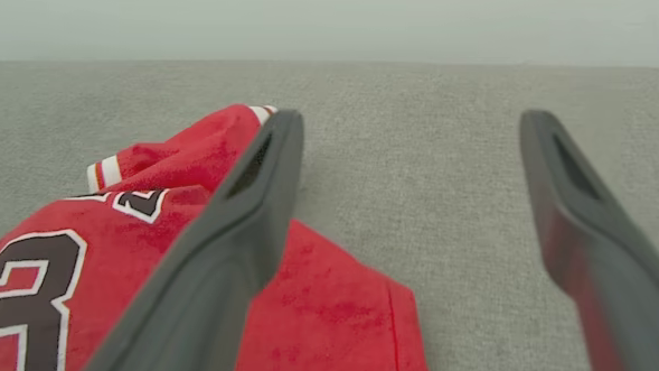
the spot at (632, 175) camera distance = 0.326 meters
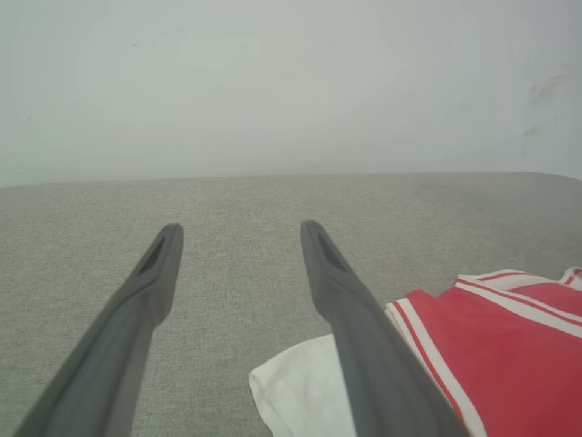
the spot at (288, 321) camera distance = 0.235 meters
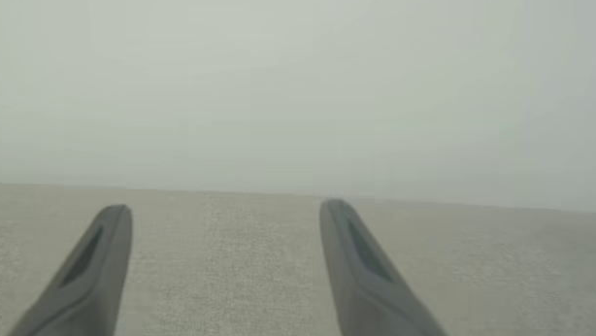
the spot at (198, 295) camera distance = 0.316 meters
